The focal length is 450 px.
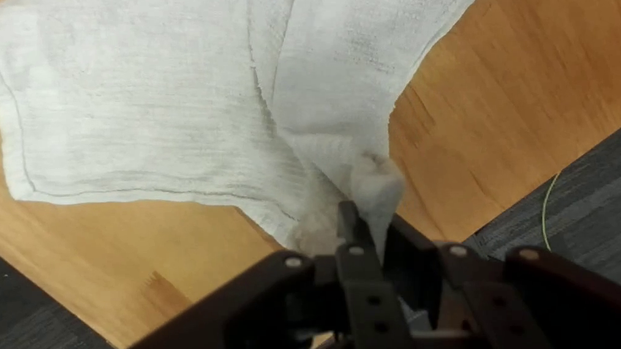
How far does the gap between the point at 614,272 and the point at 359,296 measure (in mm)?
1941

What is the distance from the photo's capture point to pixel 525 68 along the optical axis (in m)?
0.33

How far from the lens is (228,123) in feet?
0.98

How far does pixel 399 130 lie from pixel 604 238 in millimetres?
1609

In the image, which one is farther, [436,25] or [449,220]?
[449,220]

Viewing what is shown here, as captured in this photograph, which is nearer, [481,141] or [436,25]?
[436,25]

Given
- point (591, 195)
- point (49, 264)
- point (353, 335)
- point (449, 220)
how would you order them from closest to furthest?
point (353, 335)
point (49, 264)
point (449, 220)
point (591, 195)

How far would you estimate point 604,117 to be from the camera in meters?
0.36

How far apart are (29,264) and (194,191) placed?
0.13 meters

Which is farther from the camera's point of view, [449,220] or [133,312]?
[449,220]

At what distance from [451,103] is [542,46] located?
0.07 meters

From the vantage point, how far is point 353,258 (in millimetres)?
124

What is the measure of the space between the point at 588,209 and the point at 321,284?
67.09 inches

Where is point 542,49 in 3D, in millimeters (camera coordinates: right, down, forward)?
(166, -90, 329)

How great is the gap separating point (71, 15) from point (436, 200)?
28.5 centimetres

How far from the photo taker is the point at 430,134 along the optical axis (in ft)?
1.12

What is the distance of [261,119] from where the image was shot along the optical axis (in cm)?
29.9

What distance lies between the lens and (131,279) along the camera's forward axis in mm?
335

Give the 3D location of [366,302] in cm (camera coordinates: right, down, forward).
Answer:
(1.2, 2.8, 9.8)

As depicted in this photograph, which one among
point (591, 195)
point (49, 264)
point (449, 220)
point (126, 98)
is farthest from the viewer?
point (591, 195)

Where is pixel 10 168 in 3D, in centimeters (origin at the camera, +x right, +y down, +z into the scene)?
(-19.3, -0.4, 28.1)

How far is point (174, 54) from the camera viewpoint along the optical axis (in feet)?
0.91

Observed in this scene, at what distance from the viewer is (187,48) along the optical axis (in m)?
0.28
